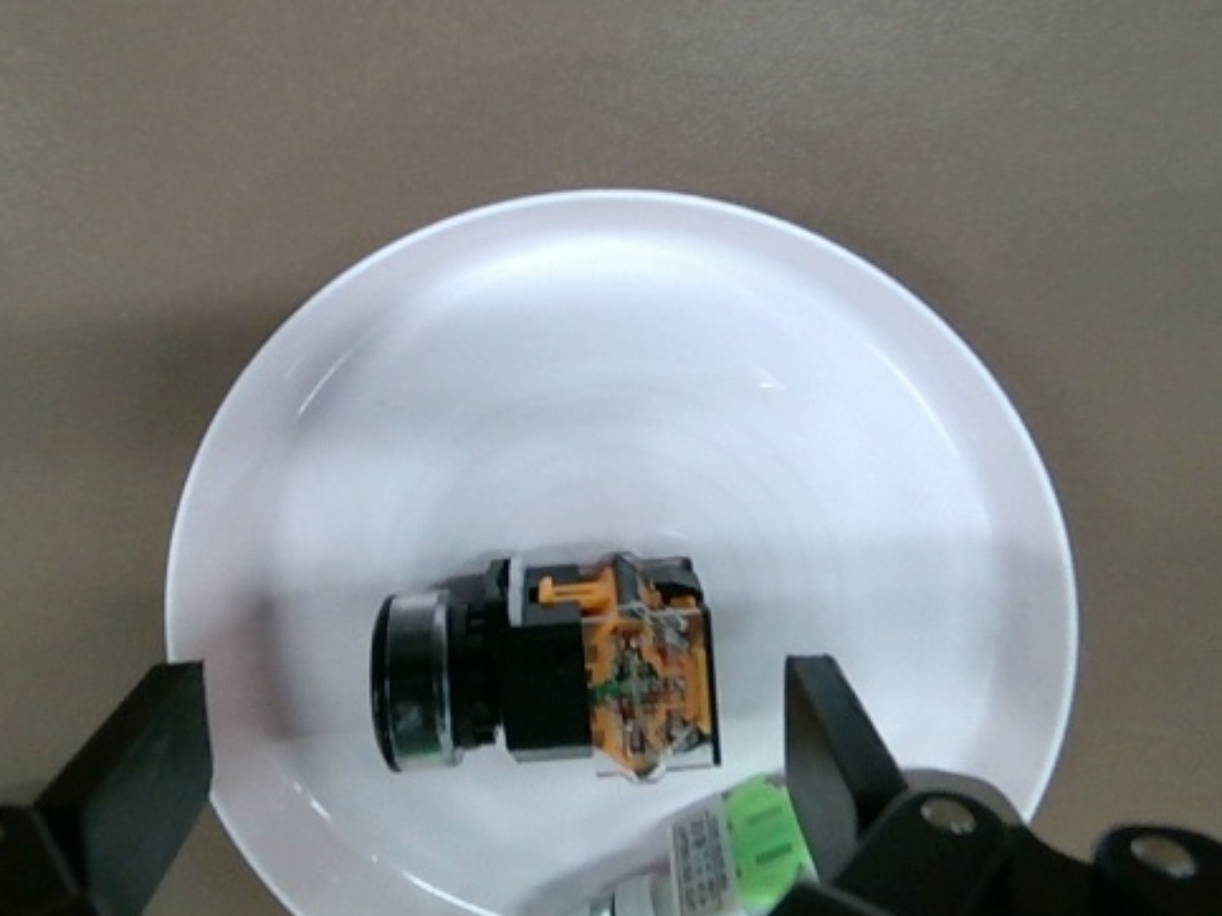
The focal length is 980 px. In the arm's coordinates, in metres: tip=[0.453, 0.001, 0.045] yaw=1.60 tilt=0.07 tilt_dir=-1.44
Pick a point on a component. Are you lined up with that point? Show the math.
Component: at (580, 659)
Where the gripper would land: (513, 606)
Error right in the image ~ 0.014 m
Error up in the image ~ -0.008 m
Image right, in the arm's axes = (cos(yaw), sin(yaw)) = (cos(1.60), sin(1.60)) = (-0.029, 1.000)
Image up, in the arm's axes = (-sin(yaw), cos(yaw)) = (-1.000, -0.029)
Move = error right * image right + error up * image up = 0.014 * (-0.029, 1.000) + (-0.008) * (-1.000, -0.029) = (0.008, 0.014) m
Goal = tip + move = (0.453, 0.001) + (0.008, 0.014) = (0.461, 0.015) m
Length of the move = sqrt(0.008**2 + 0.014**2) = 0.016 m
Lined up (within 0.02 m)? 0.016 < 0.02, so yes
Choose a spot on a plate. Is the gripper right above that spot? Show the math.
Plate: at (585, 373)
Where the gripper would land: (513, 606)
Error right in the image ~ 0.013 m
Error up in the image ~ 0.043 m
Image right, in the arm's axes = (cos(yaw), sin(yaw)) = (cos(1.60), sin(1.60)) = (-0.029, 1.000)
Image up, in the arm's axes = (-sin(yaw), cos(yaw)) = (-1.000, -0.029)
Move = error right * image right + error up * image up = 0.013 * (-0.029, 1.000) + 0.043 * (-1.000, -0.029) = (-0.043, 0.012) m
Goal = tip + move = (0.453, 0.001) + (-0.043, 0.012) = (0.410, 0.013) m
Length of the move = sqrt((-0.043)**2 + 0.012**2) = 0.045 m
Lined up (within 0.02 m)? 0.045 >= 0.02, so no
